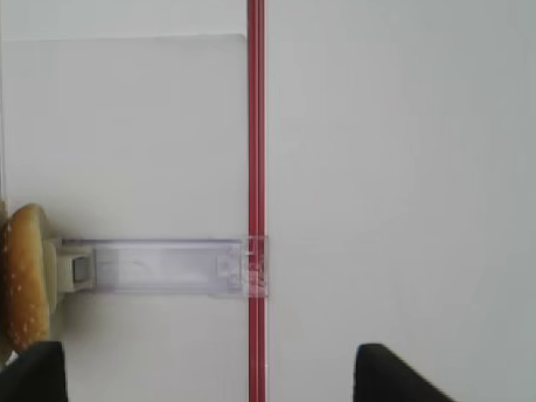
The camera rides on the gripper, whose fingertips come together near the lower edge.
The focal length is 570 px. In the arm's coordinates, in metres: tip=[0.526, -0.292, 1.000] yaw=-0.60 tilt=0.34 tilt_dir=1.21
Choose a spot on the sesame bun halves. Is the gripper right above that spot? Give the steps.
Sesame bun halves: pixel (26, 274)
Spot straight below the gripper: (239, 266)
Gap right in the picture ≈ -0.100 m
Gap up in the picture ≈ 0.003 m
Picture right, in the arm's axes = (cos(yaw), sin(yaw)) = (cos(-0.60), sin(-0.60)) = (0.825, -0.565)
Picture up, in the arm's axes = (-sin(yaw), cos(yaw)) = (0.565, 0.825)
Move = gap right * picture right + gap up * picture up = -0.100 * (0.825, -0.565) + 0.003 * (0.565, 0.825) = (-0.081, 0.059) m
Target = tip + move = (0.526, -0.292) + (-0.081, 0.059) = (0.445, -0.233) m
Distance to move = sqrt((-0.081)^2 + 0.059^2) = 0.100 m
Lined up (within 0.02 m)? 0.100 >= 0.02, so no
